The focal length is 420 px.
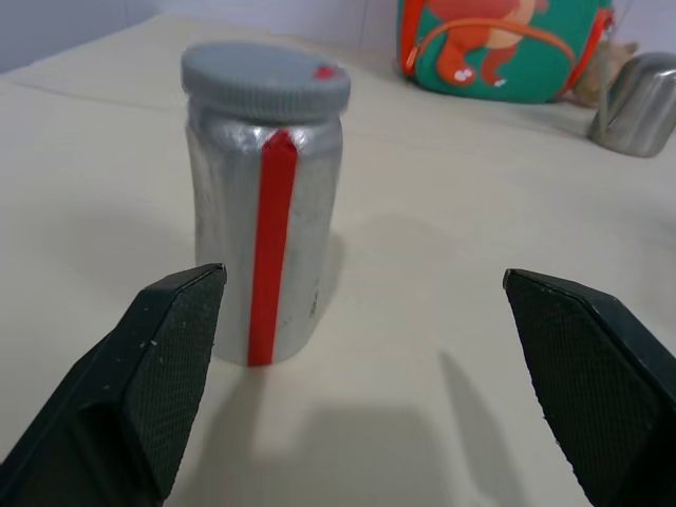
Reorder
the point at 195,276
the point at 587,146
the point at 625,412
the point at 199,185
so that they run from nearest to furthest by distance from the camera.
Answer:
the point at 625,412 → the point at 195,276 → the point at 199,185 → the point at 587,146

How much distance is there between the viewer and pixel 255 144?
11.3 cm

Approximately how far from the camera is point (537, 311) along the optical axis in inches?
3.52

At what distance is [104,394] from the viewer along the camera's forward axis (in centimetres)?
5.7

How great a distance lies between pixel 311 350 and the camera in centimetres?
17.4

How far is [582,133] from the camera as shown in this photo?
473 mm

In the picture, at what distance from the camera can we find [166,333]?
69 millimetres

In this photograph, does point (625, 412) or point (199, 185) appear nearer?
point (625, 412)

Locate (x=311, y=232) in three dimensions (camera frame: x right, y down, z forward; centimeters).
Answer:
(-0.9, -0.7, 13.8)

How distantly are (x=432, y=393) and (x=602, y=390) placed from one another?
0.333 ft

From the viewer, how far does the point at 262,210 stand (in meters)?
0.12

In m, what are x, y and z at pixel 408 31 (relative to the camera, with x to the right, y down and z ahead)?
(0.087, -0.281, 0.521)

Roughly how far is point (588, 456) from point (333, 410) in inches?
3.78

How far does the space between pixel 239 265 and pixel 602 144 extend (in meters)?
0.46

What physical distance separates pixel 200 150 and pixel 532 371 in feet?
0.34

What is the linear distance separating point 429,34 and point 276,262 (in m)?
0.47

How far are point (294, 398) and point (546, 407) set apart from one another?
0.10 metres

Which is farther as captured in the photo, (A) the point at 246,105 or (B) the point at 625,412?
(A) the point at 246,105

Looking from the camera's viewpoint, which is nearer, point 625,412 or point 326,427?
point 625,412

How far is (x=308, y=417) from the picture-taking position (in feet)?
0.49

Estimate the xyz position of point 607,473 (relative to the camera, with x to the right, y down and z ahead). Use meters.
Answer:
(0.044, 0.036, 0.067)

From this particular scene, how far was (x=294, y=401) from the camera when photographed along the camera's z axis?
0.505ft

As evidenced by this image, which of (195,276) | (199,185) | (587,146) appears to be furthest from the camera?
(587,146)
